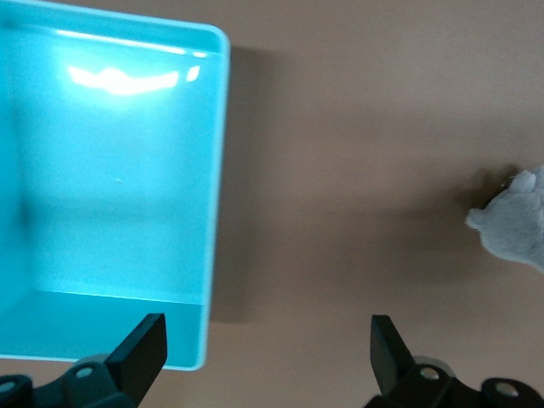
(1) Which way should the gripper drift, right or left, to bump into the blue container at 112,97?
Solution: Left
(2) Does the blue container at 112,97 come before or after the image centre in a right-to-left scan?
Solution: After
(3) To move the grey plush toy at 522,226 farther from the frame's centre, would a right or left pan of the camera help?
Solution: Left
